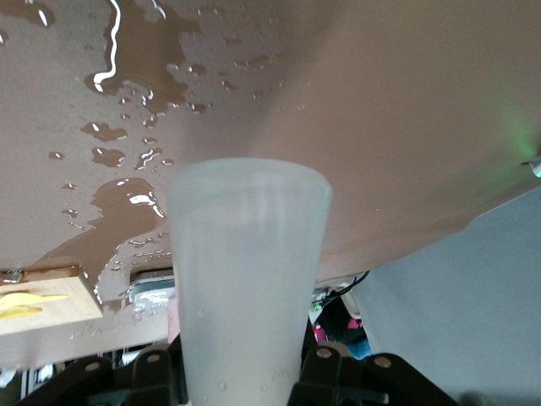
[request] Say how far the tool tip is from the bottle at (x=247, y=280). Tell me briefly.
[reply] roughly 0.058 m
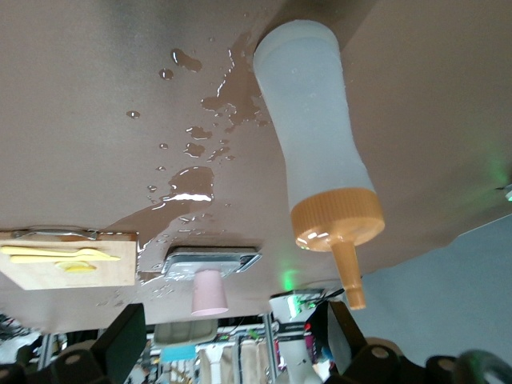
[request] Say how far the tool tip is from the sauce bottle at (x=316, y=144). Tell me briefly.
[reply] roughly 0.102 m
